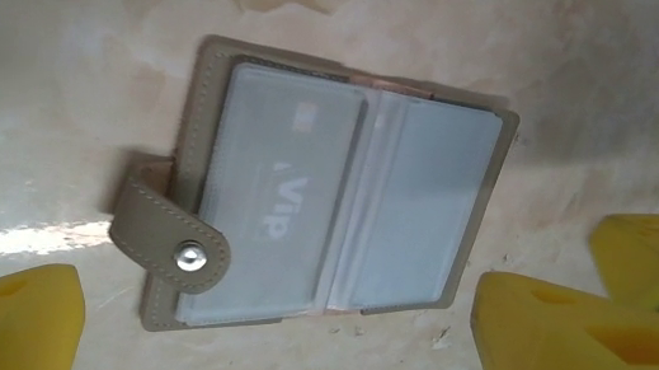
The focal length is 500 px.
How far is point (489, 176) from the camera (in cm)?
23.7
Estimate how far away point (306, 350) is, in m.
0.22
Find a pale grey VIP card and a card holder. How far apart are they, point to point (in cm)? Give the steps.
Pale grey VIP card: at (290, 125), depth ≈ 17.6 cm
Card holder: at (335, 183), depth ≈ 19.2 cm
Difference in the image plane ≈ 2.9 cm
Depth difference = 19.2 − 17.6 = 1.6 cm
Distance = √(difference in the image plane² + depth difference²) = √(2.9² + 1.6²) = 3.3 cm
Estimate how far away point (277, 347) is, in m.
0.21
